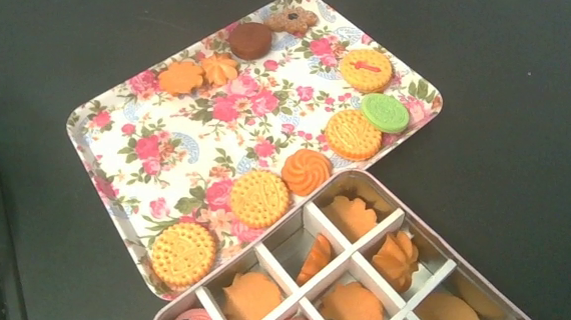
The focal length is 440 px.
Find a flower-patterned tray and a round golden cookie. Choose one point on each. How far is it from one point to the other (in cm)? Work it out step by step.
Flower-patterned tray: pixel (165, 145), depth ≈ 39.6 cm
Round golden cookie: pixel (259, 197), depth ≈ 34.6 cm
Gap in the image plane ≈ 9.2 cm
Depth gap = 39.6 − 34.6 = 5.0 cm
Distance = √(gap in the image plane² + depth gap²) = √(9.2² + 5.0²) = 10.5 cm
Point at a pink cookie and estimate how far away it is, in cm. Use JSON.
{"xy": [194, 315], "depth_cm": 28.2}
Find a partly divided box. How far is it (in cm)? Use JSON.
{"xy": [259, 260], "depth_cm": 29.4}
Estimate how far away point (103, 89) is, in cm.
44.7
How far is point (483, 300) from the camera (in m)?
0.264
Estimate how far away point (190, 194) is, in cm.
36.5
